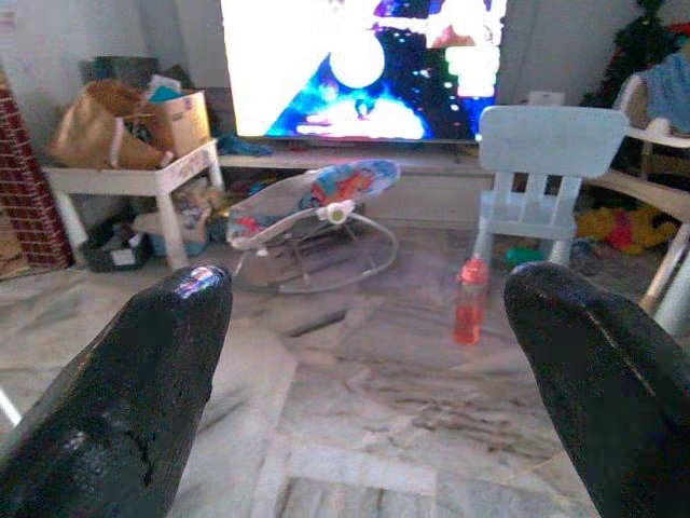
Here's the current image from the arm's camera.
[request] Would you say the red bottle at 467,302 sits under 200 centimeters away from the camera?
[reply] Yep.
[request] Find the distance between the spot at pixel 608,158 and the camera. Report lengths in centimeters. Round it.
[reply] 120 centimeters.
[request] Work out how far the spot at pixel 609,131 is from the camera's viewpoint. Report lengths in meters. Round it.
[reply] 1.17 meters.
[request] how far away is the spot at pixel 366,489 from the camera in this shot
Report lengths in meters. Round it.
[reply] 0.92 meters.
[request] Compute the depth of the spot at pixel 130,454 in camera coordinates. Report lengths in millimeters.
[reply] 60 millimeters.
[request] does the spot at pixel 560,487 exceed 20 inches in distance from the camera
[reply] Yep.
